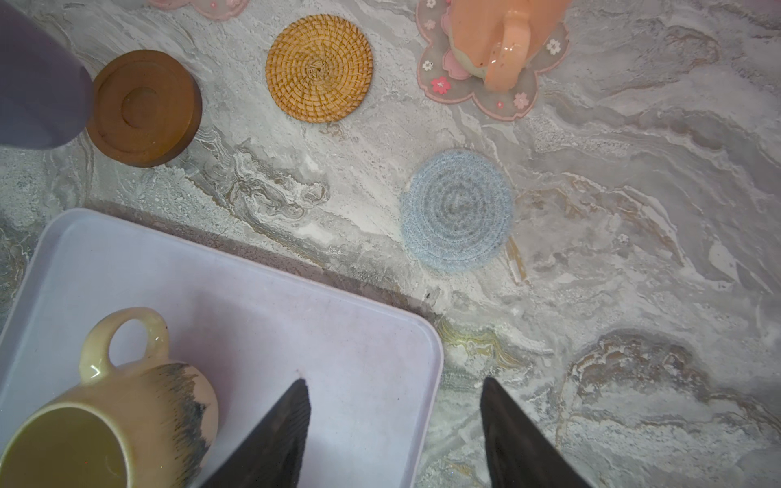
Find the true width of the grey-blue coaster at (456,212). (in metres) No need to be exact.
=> I'd put it at 0.10 m.
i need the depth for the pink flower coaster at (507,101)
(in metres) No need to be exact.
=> About 0.27 m from the camera.
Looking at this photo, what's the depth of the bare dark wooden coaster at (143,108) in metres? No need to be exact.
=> Approximately 0.27 m.
